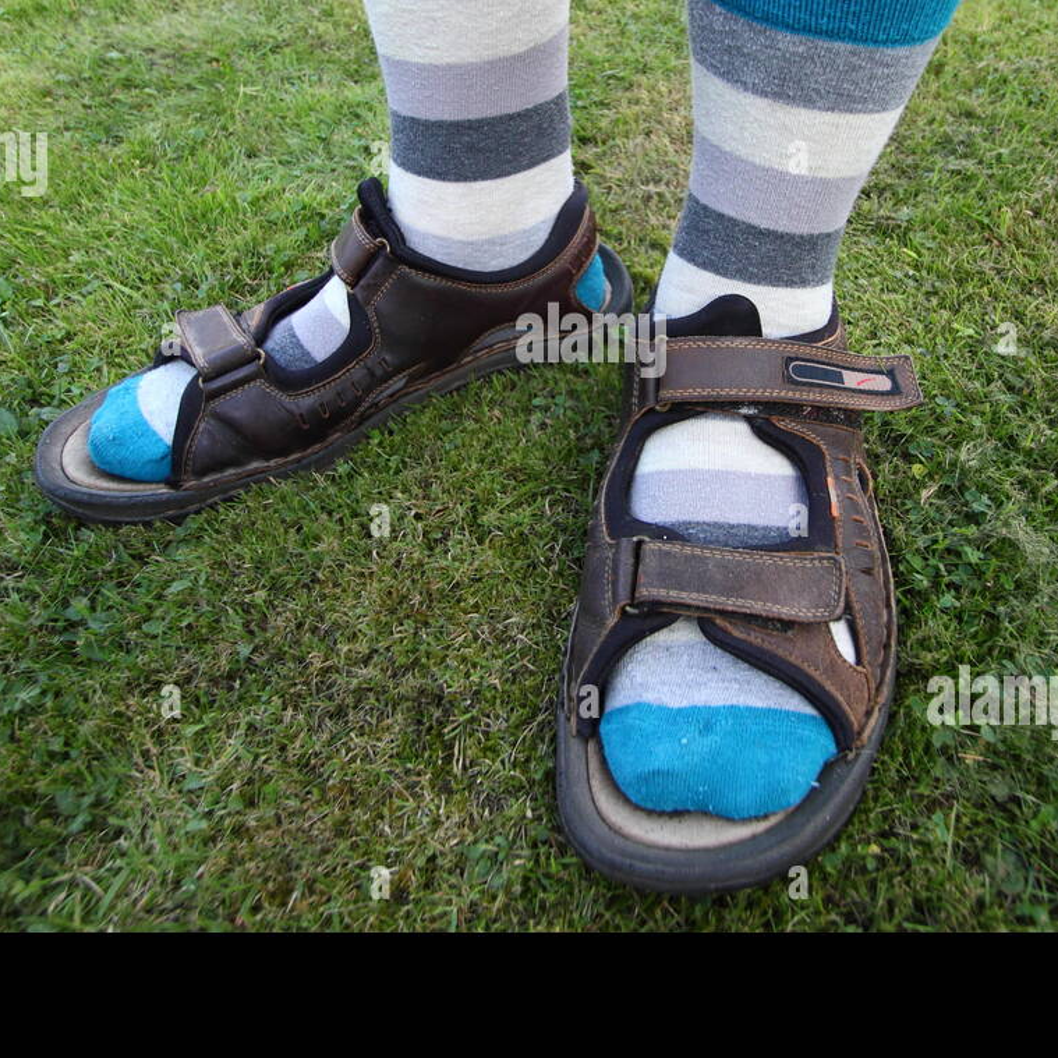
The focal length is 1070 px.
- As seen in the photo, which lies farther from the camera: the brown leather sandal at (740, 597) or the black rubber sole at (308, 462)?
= black rubber sole
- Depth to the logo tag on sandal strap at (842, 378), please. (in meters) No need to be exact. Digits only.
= 0.43
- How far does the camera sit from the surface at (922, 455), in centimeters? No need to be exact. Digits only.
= 51
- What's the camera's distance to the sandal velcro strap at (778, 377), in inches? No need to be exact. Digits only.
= 17
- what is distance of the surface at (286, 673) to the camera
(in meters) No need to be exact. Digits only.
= 0.43
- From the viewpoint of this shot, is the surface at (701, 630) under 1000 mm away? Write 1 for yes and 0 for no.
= 1
